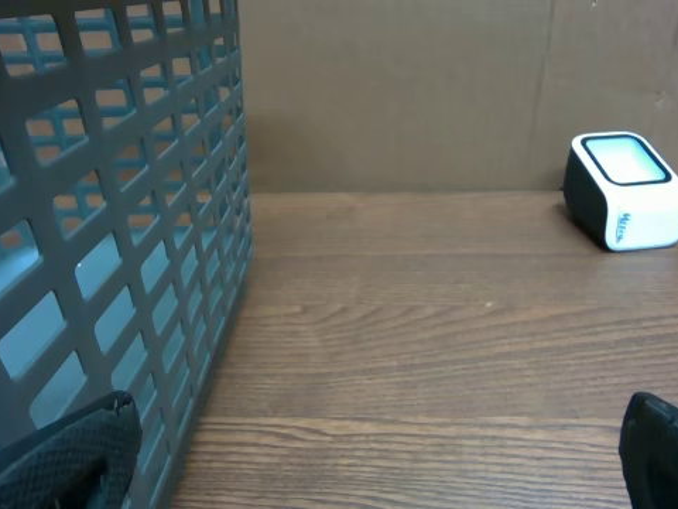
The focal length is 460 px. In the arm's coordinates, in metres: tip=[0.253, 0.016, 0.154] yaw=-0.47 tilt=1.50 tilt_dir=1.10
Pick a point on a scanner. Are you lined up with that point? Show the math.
Scanner: pixel (626, 191)
Spot straight below the gripper: below the picture
Offset right in the picture ≈ 0.249 m
Offset up in the picture ≈ 0.358 m
Picture right, in the arm's axes = (cos(yaw), sin(yaw)) = (cos(-0.47), sin(-0.47)) = (0.892, -0.453)
Picture up, in the arm's axes = (-sin(yaw), cos(yaw)) = (0.453, 0.892)
Move = offset right × picture right + offset up × picture up = 0.249 × (0.892, -0.453) + 0.358 × (0.453, 0.892) = (0.384, 0.207) m
Target = tip + move = (0.253, 0.016) + (0.384, 0.207) = (0.637, 0.223) m
Distance to move = √(0.384² + 0.207²) = 0.436 m
Lined up (within 0.02 m)? 0.436 ≥ 0.02, so no
